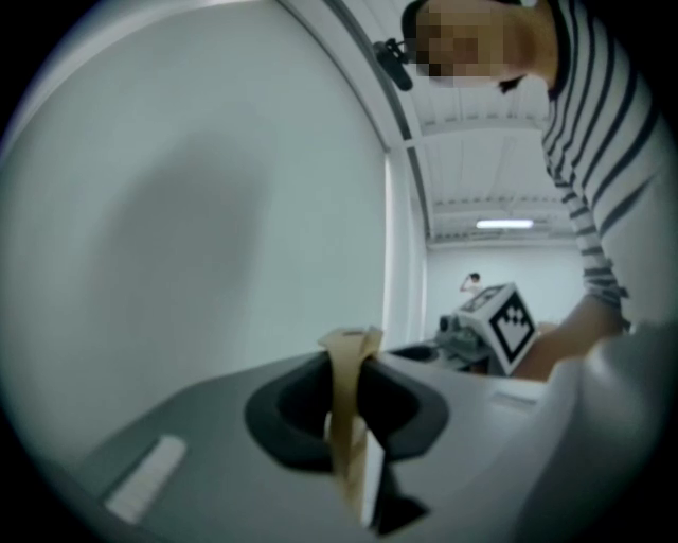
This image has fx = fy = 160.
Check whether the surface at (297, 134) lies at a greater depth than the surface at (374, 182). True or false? False.
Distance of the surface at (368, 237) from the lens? 0.834 m.
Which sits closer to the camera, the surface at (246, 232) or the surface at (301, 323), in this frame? The surface at (246, 232).
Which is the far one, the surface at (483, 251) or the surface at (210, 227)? The surface at (483, 251).
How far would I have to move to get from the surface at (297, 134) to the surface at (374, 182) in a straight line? 0.705 m.
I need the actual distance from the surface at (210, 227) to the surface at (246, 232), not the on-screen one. 0.071 m.
